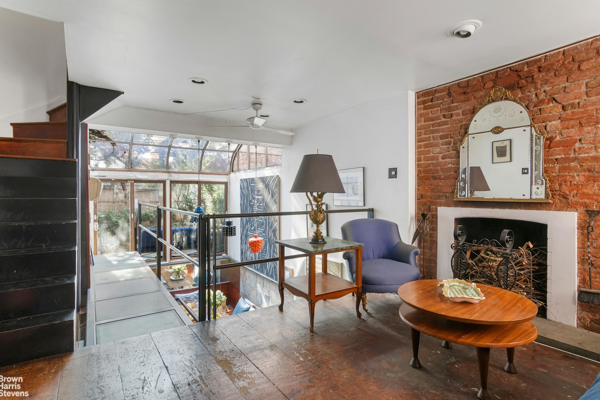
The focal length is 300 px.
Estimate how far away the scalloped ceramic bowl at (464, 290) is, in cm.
185.8
